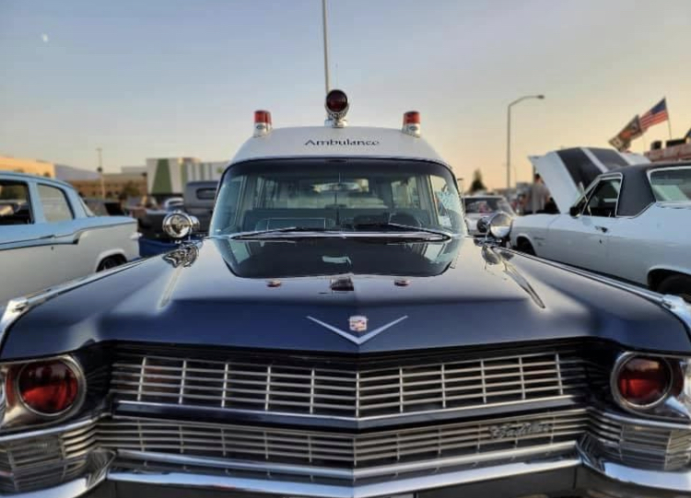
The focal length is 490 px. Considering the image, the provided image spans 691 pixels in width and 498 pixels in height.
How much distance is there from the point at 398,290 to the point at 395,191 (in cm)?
190

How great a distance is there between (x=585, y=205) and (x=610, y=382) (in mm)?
5355

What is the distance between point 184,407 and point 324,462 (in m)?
0.50

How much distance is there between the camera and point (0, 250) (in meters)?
4.87

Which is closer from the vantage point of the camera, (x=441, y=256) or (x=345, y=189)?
(x=441, y=256)

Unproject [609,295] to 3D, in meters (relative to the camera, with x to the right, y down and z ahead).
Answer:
(1.04, 0.19, 1.95)

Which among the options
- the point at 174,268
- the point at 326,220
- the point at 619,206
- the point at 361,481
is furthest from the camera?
the point at 619,206

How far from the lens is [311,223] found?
3381 mm

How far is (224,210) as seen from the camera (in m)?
3.56

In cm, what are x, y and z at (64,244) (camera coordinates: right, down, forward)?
(-330, -5, 577)

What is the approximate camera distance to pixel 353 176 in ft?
11.9

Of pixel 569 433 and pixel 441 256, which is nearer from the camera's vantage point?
pixel 569 433

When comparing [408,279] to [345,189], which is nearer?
[408,279]

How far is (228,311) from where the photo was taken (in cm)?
174

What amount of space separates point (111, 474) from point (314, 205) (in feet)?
7.47

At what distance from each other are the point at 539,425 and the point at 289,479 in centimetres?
88

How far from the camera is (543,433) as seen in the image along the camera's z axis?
68.2 inches

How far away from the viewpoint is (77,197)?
22.1 feet

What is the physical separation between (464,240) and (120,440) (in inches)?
90.3

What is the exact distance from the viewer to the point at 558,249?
6789 mm

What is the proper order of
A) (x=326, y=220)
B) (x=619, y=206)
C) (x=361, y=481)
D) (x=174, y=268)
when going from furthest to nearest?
(x=619, y=206)
(x=326, y=220)
(x=174, y=268)
(x=361, y=481)

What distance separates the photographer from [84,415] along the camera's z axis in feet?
5.40

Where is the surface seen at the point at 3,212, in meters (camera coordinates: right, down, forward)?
(-4.31, -0.46, 6.20)
